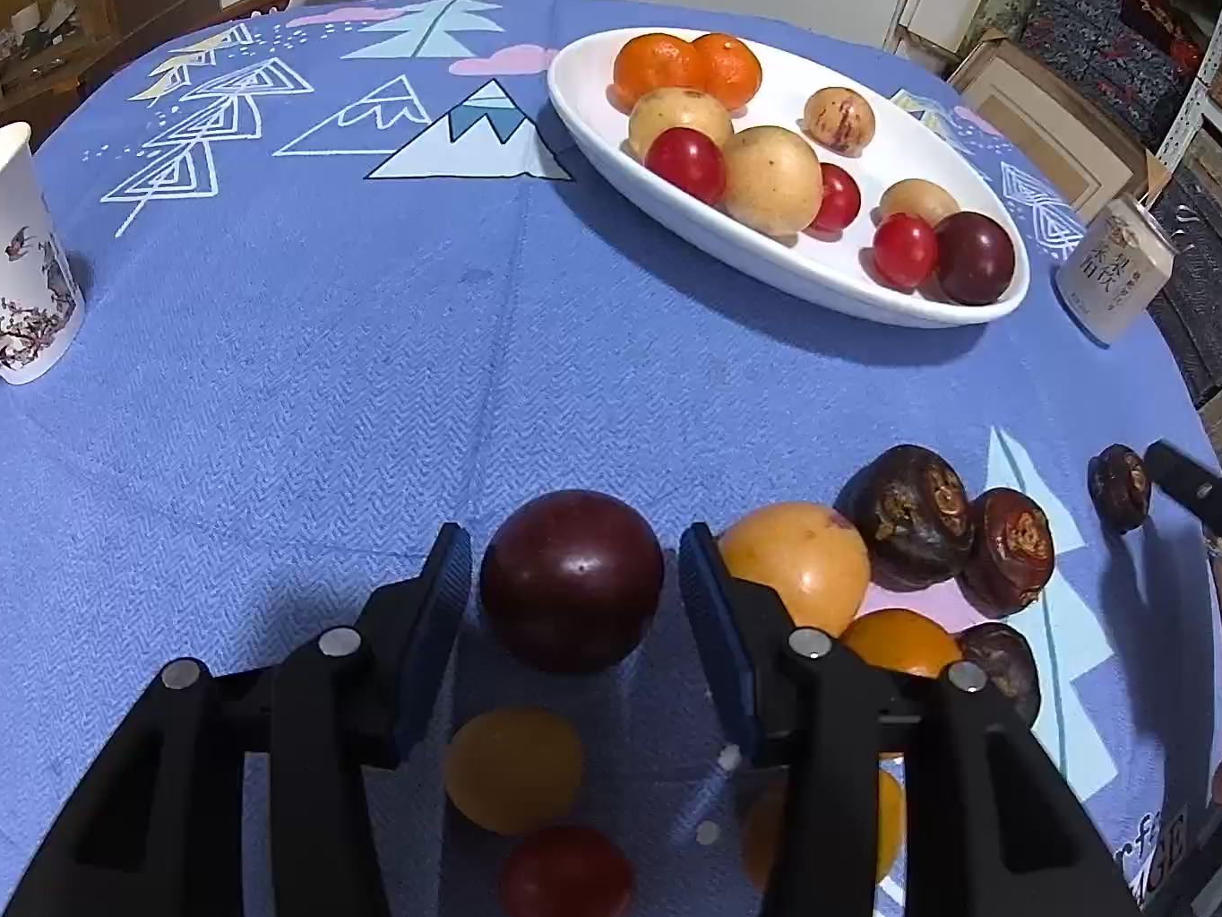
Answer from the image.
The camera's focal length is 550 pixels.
If the orange fruit at (796, 565) got shoved away from the yellow fruit at (511, 772), would it move to the right from the camera's view?
=> Yes
If you removed whichever of the dark red plum or the orange fruit at (796, 565) is further right in the image, which would remain?
=> The dark red plum
Which side of the photo is the white oval plate at (806, 273) on, right or left?
=> Right
Suppose a toy car drives from the white oval plate at (806, 273) straight to the photo's left side. Does it have to cross the middle of the photo?
=> Yes
